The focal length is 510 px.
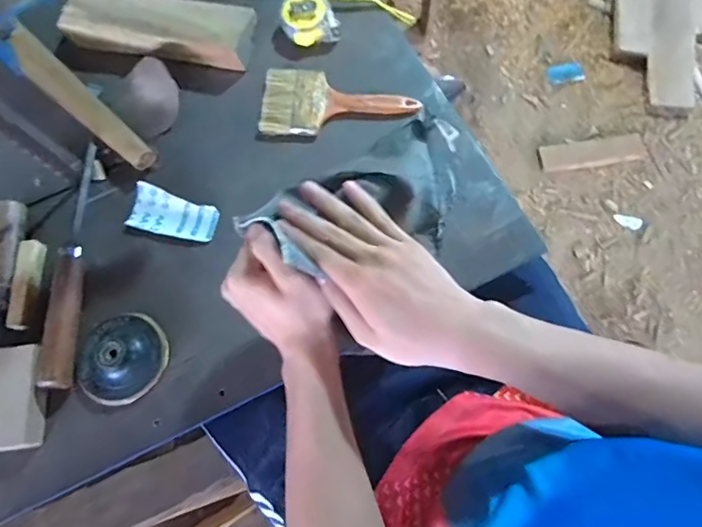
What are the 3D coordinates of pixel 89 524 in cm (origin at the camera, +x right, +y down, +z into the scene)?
(-56.9, 56.8, 110.6)

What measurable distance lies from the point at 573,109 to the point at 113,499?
1580 millimetres

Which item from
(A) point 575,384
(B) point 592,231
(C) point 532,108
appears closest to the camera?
(A) point 575,384

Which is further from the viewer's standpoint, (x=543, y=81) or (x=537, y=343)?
(x=543, y=81)

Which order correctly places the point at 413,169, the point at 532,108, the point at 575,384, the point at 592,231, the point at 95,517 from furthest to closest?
1. the point at 532,108
2. the point at 592,231
3. the point at 95,517
4. the point at 413,169
5. the point at 575,384

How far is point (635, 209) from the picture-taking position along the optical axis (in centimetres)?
137.4

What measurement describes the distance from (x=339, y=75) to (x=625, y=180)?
1.075 meters

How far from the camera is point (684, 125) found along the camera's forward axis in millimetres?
1454

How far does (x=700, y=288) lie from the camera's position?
1276mm

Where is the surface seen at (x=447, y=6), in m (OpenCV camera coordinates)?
(0.320, -0.854, 1.690)

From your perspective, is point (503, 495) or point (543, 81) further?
point (543, 81)

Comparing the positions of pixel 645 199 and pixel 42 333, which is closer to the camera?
pixel 42 333

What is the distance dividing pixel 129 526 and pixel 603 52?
181.0cm

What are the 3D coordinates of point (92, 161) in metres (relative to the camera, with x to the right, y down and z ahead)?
(-0.297, -0.117, 0.583)

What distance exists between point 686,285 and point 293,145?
115.4 cm

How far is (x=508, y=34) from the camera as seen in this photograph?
160.0cm

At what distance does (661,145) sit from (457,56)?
64.1cm

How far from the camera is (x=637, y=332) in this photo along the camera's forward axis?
1.242 m

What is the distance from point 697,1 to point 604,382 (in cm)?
173.3

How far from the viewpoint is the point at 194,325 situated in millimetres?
549

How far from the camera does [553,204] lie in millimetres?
1389

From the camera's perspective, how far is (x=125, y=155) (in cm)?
58.0

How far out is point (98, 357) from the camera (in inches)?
19.81
